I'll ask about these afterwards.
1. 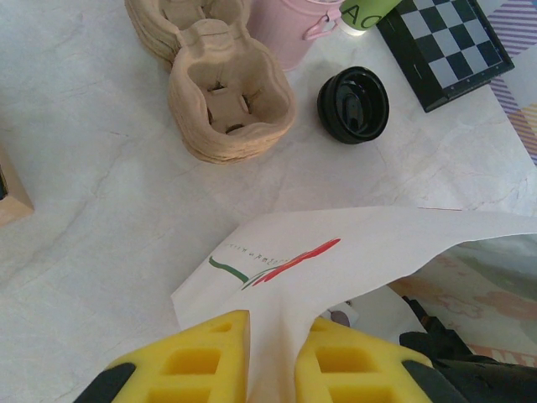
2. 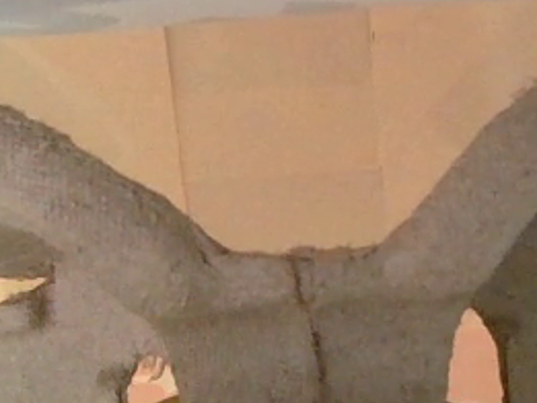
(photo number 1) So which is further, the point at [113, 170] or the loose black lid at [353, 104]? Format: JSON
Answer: {"answer": "loose black lid at [353, 104]"}
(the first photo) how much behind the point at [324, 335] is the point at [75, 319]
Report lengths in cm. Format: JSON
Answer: {"answer_cm": 21.2}
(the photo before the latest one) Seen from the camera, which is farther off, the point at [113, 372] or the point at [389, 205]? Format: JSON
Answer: {"answer": "point at [389, 205]"}
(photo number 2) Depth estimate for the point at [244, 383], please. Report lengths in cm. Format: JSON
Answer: {"answer_cm": 6.8}
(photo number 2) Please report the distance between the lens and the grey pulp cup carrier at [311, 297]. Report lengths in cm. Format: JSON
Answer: {"answer_cm": 6.7}
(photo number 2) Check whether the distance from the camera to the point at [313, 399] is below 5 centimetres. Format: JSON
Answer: {"answer": false}
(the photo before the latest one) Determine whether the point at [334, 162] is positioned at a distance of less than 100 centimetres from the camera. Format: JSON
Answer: {"answer": true}
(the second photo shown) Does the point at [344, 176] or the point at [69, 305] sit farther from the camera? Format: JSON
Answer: {"answer": "point at [344, 176]"}
